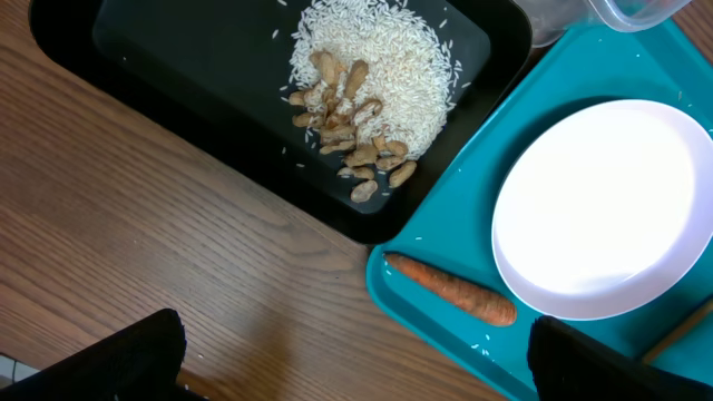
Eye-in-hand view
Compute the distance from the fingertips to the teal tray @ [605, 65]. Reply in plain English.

The straight-line distance between the gripper tips and the teal tray is 29.3 centimeters.

